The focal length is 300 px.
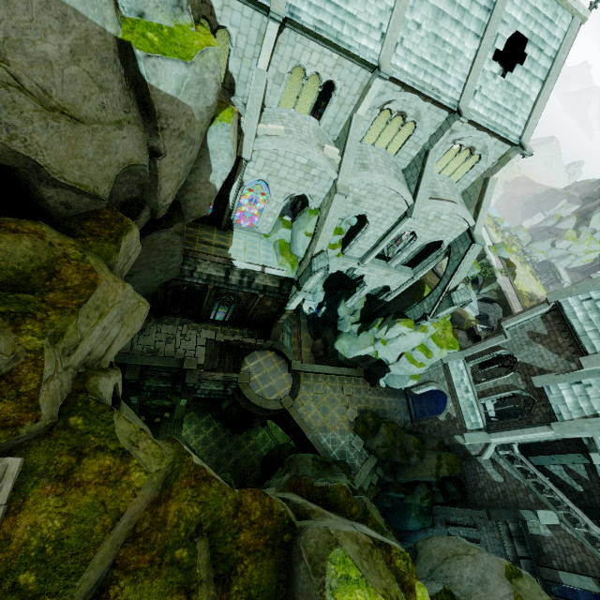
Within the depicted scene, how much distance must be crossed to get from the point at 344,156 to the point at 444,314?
1512 centimetres

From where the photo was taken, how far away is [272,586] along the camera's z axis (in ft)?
25.5

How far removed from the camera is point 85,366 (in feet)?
28.1

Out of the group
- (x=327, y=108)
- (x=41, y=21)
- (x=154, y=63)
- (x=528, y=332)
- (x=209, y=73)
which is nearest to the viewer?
(x=41, y=21)

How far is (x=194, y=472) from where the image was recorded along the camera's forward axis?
8211mm

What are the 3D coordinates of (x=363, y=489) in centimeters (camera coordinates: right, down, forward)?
(535, 1606, 2538)

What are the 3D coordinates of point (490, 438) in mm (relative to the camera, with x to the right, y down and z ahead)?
(15074, 10926, 23703)

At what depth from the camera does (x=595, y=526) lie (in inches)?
715

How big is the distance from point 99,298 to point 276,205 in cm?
1381

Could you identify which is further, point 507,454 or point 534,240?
point 534,240

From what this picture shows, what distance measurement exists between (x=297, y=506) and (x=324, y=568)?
413 cm

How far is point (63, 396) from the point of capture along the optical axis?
287 inches

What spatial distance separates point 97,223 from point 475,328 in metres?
32.3

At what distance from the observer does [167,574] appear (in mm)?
6891

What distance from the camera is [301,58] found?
15.8 meters

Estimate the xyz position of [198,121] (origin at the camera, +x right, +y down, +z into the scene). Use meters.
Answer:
(-3.41, -5.99, 10.07)

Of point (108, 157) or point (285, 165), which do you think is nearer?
point (108, 157)

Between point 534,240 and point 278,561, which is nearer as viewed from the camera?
point 278,561

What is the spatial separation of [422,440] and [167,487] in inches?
1009

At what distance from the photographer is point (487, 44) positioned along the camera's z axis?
17.3m

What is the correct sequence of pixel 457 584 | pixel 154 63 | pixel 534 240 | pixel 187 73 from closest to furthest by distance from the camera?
pixel 154 63 < pixel 187 73 < pixel 457 584 < pixel 534 240

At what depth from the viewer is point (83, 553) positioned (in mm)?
6180

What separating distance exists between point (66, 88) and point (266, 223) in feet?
48.1
